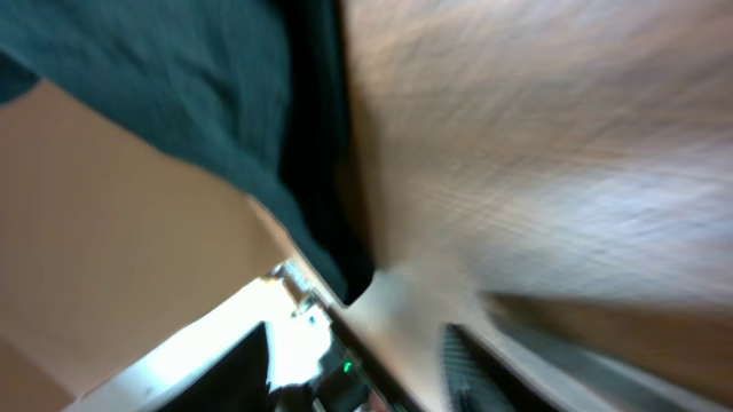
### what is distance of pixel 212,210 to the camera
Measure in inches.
36.6 inches.

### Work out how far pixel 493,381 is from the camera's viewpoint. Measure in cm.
6.3 centimeters.

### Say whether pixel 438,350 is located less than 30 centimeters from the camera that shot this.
Yep.

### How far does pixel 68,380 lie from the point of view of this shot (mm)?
888 millimeters.

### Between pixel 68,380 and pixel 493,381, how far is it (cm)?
117.3 centimeters.

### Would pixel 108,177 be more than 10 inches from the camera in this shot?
Yep.

